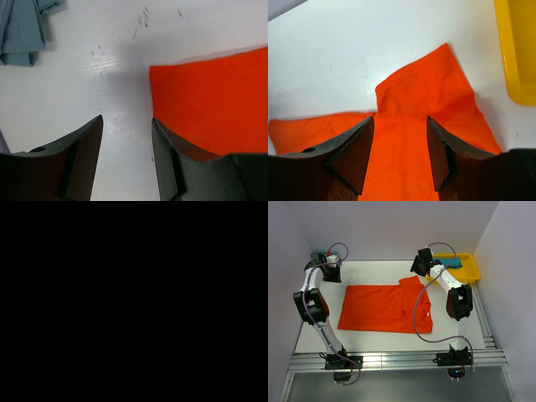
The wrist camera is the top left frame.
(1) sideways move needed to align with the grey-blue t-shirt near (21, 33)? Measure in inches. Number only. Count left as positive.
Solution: 4.8
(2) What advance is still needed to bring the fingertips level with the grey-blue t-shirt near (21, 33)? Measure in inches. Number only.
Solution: 3.7
